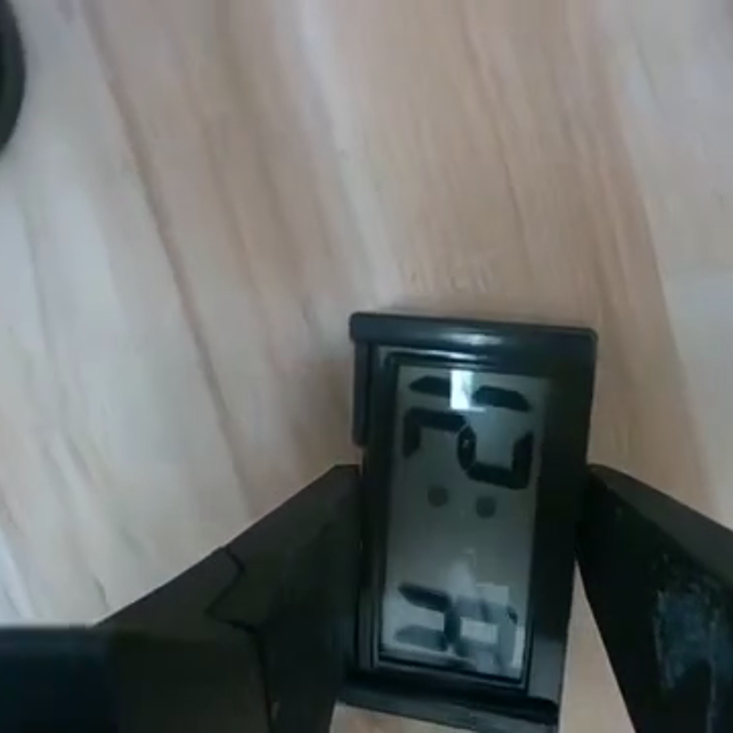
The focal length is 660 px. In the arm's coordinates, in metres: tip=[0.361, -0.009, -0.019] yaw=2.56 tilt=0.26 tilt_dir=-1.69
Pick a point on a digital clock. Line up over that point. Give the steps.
Digital clock: at (473, 387)
Going straight down, the gripper lands at: (476, 488)
Gap right in the picture: about 0.000 m
Gap up in the picture: about 0.018 m
Picture right, in the arm's axes = (cos(yaw), sin(yaw)) = (cos(2.56), sin(2.56)) = (-0.836, 0.549)
Picture up, in the arm's axes = (-sin(yaw), cos(yaw)) = (-0.549, -0.836)
Move = gap right * picture right + gap up * picture up = 0.000 * (-0.836, 0.549) + 0.018 * (-0.549, -0.836) = (-0.010, -0.015) m
New position = tip + move = (0.361, -0.009) + (-0.010, -0.015) = (0.351, -0.024) m
Length of the move = sqrt((-0.010)^2 + (-0.015)^2) = 0.018 m
Already lined up (within 0.02 m)? 0.018 < 0.02, so yes
